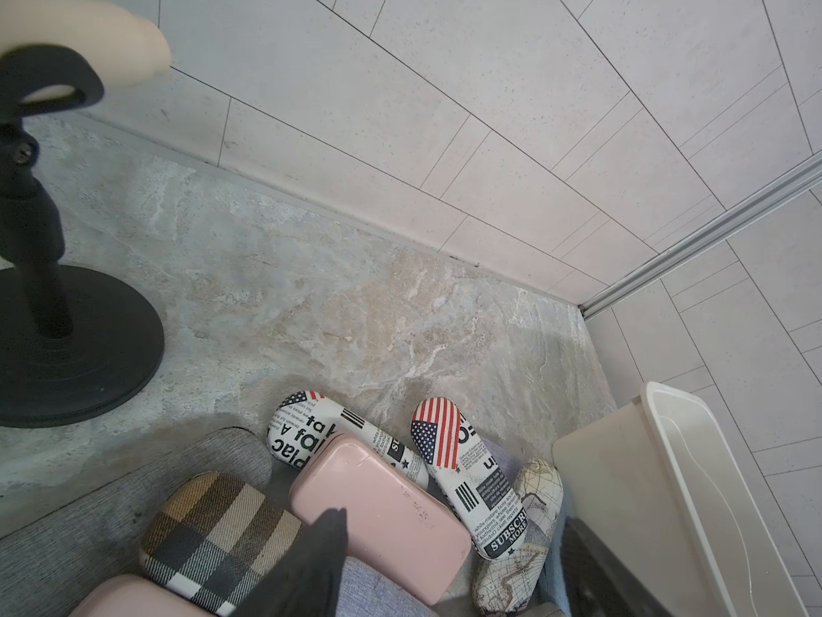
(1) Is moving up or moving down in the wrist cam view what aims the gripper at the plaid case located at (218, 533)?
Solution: Down.
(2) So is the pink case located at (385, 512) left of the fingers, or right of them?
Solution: Left.
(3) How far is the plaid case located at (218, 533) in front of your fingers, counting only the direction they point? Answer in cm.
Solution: 7.0cm.
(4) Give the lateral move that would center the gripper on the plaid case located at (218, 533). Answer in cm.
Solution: Left: 14.4cm.
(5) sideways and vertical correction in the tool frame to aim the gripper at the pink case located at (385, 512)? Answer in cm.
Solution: Left: 5.9cm and down: 17.0cm.
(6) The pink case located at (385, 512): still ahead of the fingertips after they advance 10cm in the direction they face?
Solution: Yep.
